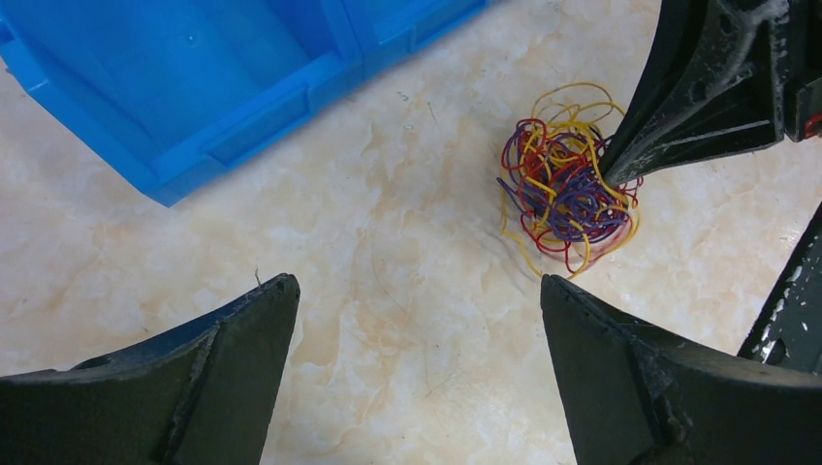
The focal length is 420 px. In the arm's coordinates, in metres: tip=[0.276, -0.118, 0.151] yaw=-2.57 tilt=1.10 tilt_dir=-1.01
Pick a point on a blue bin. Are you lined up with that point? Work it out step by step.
Blue bin: pixel (178, 81)
Where the gripper would land, going straight down: (413, 308)
Error right in the image ≈ -0.172 m
Error up in the image ≈ 0.159 m
Image right, in the arm's axes = (cos(yaw), sin(yaw)) = (cos(-2.57), sin(-2.57)) = (-0.841, -0.541)
Image up, in the arm's axes = (-sin(yaw), cos(yaw)) = (0.541, -0.841)
Move = error right × image right + error up × image up = -0.172 × (-0.841, -0.541) + 0.159 × (0.541, -0.841) = (0.231, -0.041) m
Target = tip + move = (0.276, -0.118) + (0.231, -0.041) = (0.507, -0.159) m
Distance to move = √(0.231² + (-0.041)²) = 0.235 m
Lined up (within 0.02 m)? 0.235 ≥ 0.02, so no
